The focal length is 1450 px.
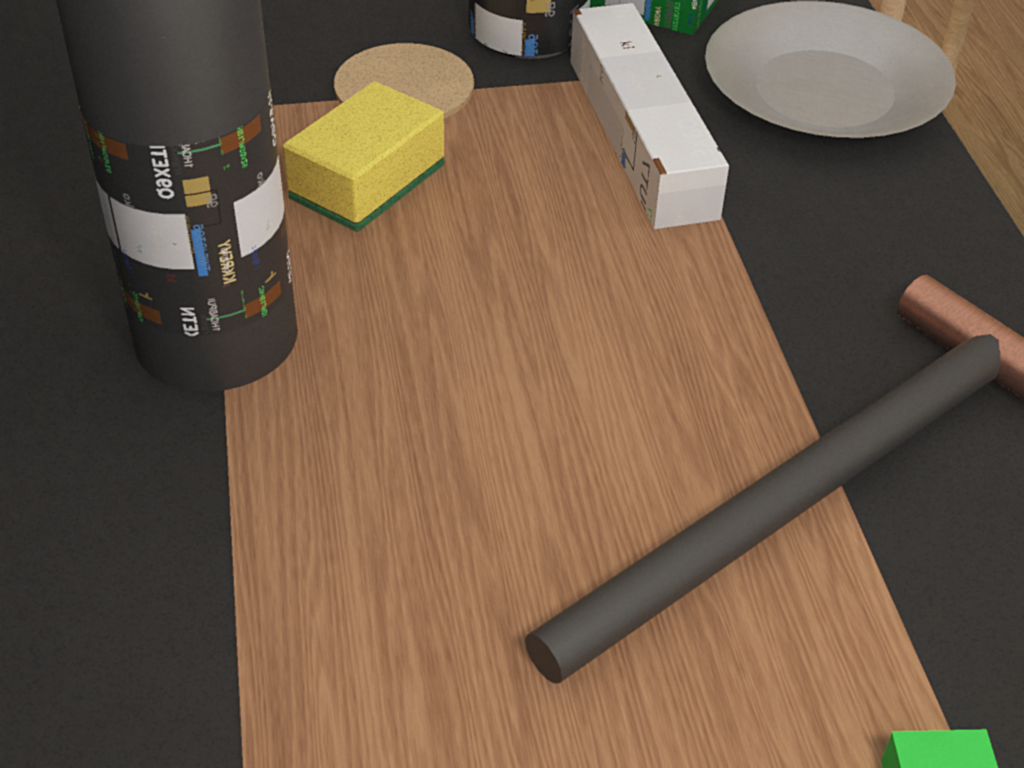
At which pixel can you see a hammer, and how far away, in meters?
(791,481), 0.685 meters

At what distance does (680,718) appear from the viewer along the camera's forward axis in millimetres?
621

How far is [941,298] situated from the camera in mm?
779

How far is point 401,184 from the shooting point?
0.866 meters

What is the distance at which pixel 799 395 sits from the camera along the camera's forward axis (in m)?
0.762

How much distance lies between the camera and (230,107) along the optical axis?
646 mm

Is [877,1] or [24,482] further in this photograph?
[877,1]

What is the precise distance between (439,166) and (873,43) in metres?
0.324

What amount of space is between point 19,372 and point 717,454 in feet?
1.205

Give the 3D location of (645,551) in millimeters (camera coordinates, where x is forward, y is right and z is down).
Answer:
(686, 63, 79)

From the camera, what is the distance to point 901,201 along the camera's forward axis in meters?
0.884

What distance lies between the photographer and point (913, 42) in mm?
980

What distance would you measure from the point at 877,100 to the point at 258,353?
0.458m

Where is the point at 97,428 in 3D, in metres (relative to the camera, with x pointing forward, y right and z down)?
(0.736, -0.211, 0.023)

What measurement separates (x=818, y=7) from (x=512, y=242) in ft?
1.051

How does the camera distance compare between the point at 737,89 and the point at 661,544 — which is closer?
the point at 661,544

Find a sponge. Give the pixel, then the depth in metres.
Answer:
[364, 155], 0.836 metres

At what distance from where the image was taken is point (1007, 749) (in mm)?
615

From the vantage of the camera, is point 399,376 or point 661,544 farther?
point 399,376
